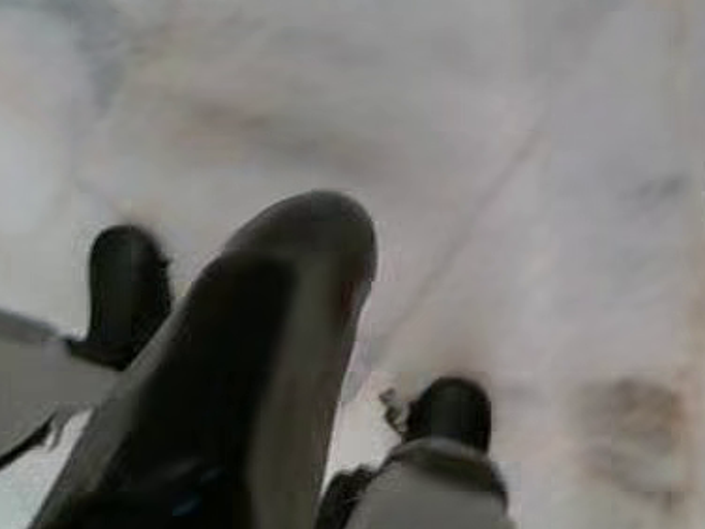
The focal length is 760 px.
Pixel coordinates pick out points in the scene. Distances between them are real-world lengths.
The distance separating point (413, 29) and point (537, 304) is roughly 25 cm.
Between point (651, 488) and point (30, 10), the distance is 67 cm.
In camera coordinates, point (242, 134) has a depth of 65 cm.
